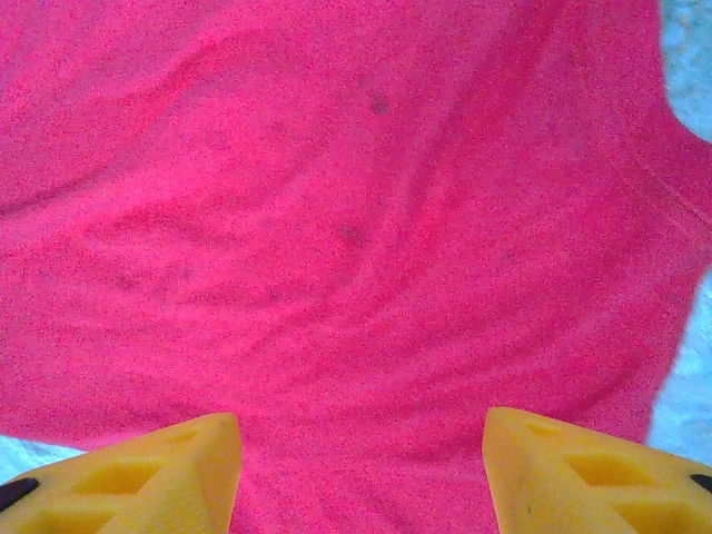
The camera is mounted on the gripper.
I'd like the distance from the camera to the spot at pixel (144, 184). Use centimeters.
The spot at pixel (144, 184) is at a depth of 24.0 cm.
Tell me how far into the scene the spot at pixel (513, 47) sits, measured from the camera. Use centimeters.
The spot at pixel (513, 47) lies at roughly 17.8 cm from the camera.
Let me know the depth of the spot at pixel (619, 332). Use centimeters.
In this image, the depth of the spot at pixel (619, 332) is roughly 17.8 cm.
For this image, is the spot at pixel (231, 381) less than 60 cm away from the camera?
yep
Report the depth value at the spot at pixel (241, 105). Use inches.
The estimated depth of the spot at pixel (241, 105) from the camera is 8.6 in.
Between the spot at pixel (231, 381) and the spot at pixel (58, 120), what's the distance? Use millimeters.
The vector from the spot at pixel (231, 381) to the spot at pixel (58, 120) has a length of 184 mm.
